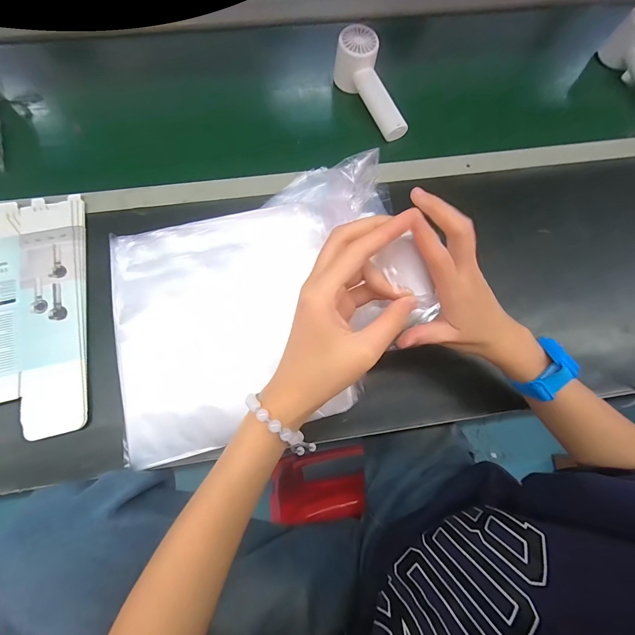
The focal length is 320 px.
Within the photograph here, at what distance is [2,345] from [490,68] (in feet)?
4.131

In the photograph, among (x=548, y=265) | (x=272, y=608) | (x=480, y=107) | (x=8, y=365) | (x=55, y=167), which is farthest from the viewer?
(x=480, y=107)

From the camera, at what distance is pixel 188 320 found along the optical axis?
1.120 ft

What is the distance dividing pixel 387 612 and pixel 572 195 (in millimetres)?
527

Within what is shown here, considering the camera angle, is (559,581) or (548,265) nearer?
(559,581)

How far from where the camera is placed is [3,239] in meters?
0.370

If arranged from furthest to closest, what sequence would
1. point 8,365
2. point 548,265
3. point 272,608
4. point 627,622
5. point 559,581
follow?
point 548,265 > point 8,365 > point 272,608 > point 559,581 > point 627,622

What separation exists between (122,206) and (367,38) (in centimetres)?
39.1

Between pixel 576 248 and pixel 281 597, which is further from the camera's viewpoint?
pixel 576 248

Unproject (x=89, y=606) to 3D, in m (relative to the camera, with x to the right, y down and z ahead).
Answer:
(-0.166, 0.210, 0.232)

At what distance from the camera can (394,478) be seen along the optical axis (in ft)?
1.555

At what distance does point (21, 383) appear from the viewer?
332 mm

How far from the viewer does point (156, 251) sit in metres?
0.370

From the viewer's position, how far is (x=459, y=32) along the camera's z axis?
928 millimetres

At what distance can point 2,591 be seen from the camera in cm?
21.8

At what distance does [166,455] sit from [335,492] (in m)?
0.389

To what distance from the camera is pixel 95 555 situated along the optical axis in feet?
0.781

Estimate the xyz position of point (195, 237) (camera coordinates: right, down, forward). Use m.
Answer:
(-0.142, -0.093, 0.373)

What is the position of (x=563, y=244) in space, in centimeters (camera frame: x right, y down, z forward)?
(31.8, -9.4, 41.4)

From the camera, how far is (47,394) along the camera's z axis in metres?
0.331

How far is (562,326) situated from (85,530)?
1.678ft

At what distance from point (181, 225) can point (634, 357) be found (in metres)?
0.564

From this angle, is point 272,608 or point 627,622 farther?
point 272,608
